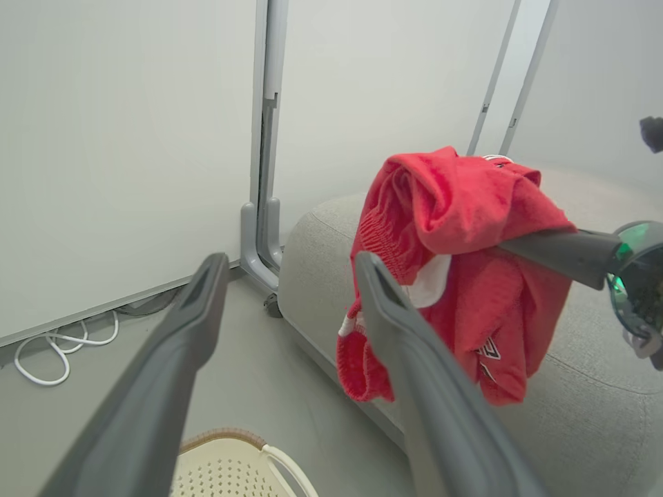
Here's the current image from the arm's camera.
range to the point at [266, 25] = 677 millimetres
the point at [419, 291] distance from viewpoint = 196 millimetres
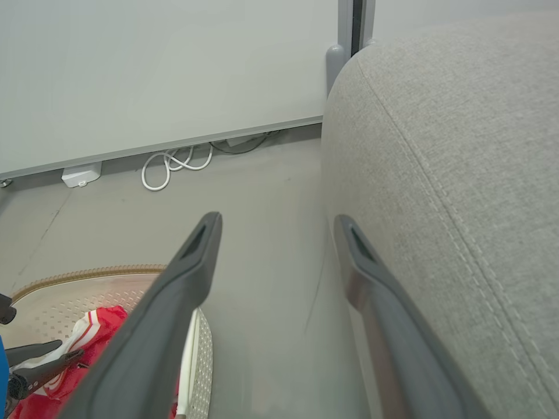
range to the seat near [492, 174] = 158 millimetres
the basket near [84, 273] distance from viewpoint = 385 millimetres
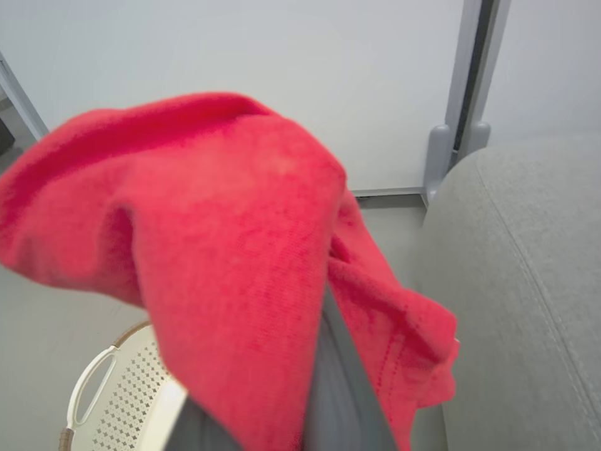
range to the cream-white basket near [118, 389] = 452 millimetres
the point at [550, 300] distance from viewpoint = 235 millimetres
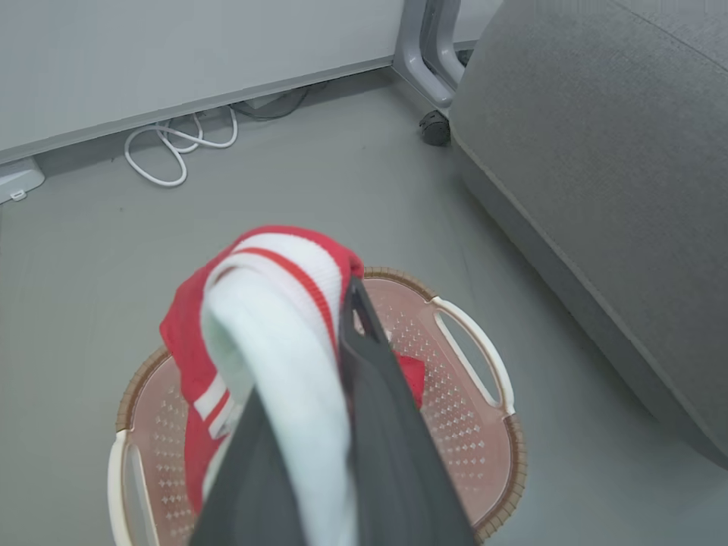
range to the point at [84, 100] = 489 millimetres
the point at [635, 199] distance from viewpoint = 344 millimetres
